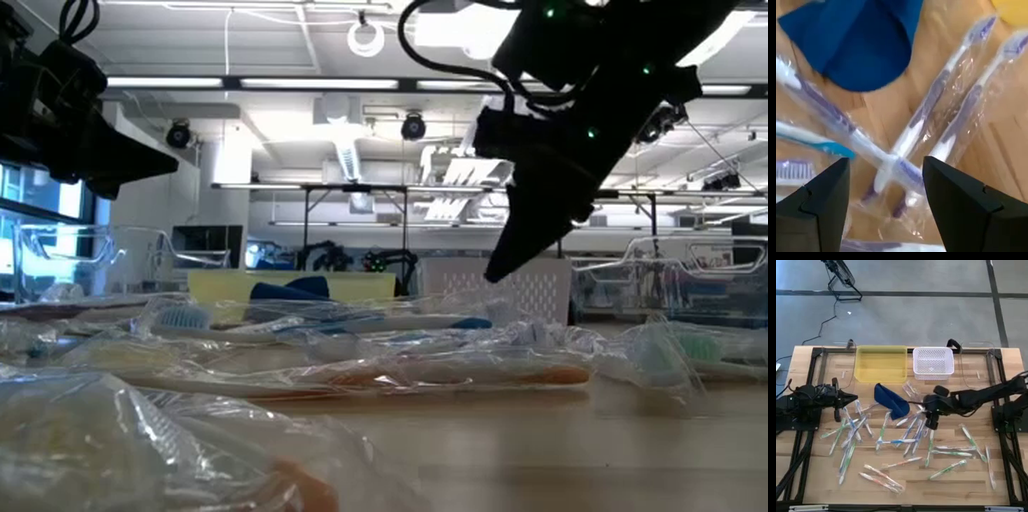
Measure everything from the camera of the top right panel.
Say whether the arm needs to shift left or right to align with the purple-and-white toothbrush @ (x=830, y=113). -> left
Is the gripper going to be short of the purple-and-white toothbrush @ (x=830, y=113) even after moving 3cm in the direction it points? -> yes
